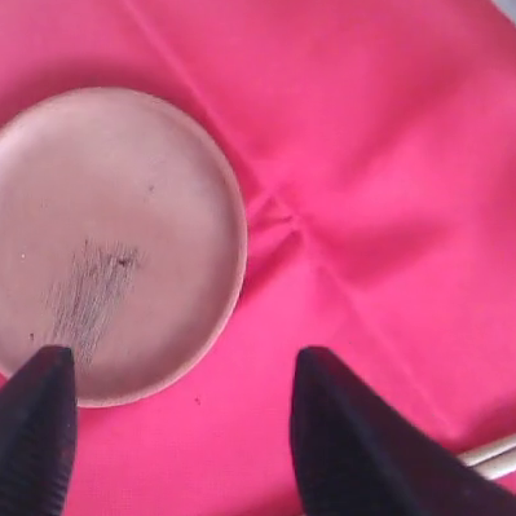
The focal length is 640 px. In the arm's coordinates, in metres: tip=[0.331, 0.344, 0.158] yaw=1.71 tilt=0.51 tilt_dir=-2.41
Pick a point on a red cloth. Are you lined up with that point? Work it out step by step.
Red cloth: at (411, 153)
Where the gripper would land: (288, 315)
Offset right in the image ~ 0.051 m
Offset up in the image ~ 0.072 m
Image right, in the arm's axes = (cos(yaw), sin(yaw)) = (cos(1.71), sin(1.71)) = (-0.139, 0.990)
Image up, in the arm's axes = (-sin(yaw), cos(yaw)) = (-0.990, -0.139)
Move = offset right * image right + offset up * image up = 0.051 * (-0.139, 0.990) + 0.072 * (-0.990, -0.139) = (-0.078, 0.040) m
New position = tip + move = (0.331, 0.344) + (-0.078, 0.040) = (0.253, 0.384) m
Length of the move = sqrt((-0.078)**2 + 0.040**2) = 0.088 m
Lined up (within 0.02 m)? 0.088 >= 0.02, so no
